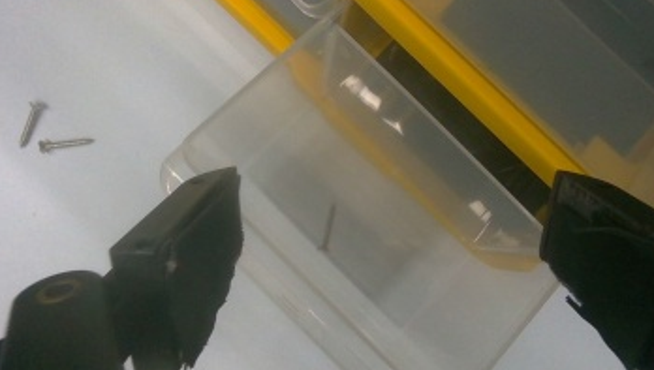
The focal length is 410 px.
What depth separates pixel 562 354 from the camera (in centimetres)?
23.6

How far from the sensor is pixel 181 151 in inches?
4.97

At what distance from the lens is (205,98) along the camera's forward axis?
239 mm

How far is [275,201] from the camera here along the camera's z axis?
9.22 inches

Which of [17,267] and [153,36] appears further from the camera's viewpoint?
[153,36]

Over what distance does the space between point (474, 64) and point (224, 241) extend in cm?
8.9

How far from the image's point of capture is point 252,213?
0.764ft

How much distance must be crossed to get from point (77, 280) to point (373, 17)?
11.1 cm

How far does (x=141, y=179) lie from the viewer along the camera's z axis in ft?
0.75

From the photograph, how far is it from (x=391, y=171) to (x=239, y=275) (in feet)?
0.34

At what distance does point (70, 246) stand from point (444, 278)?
8.06 inches

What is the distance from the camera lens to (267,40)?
22.4 centimetres

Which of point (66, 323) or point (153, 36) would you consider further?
point (153, 36)

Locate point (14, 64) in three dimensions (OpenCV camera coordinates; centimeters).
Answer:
(-17.2, -6.6, 23.2)

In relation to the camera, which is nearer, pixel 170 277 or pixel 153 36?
pixel 170 277

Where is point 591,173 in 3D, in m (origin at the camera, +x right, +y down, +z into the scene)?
(0.080, -0.003, 0.118)

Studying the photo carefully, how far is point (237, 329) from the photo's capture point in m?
0.22
